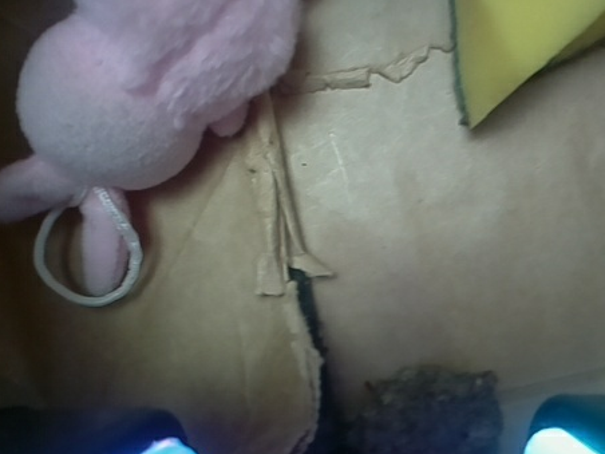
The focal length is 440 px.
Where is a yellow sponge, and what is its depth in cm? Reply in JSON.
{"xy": [557, 14], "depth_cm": 8.2}
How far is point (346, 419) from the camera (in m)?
0.122
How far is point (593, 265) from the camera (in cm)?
11.6
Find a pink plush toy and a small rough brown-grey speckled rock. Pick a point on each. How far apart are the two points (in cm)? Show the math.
Pink plush toy: pixel (155, 75), depth ≈ 8.0 cm
Small rough brown-grey speckled rock: pixel (427, 429), depth ≈ 9.8 cm
Difference across the image ≈ 8.9 cm
Depth difference = 9.8 - 8.0 = 1.8 cm
Distance = √(difference across the image² + depth difference²) = √(8.9² + 1.8²) = 9.1 cm
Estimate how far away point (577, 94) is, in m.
0.110
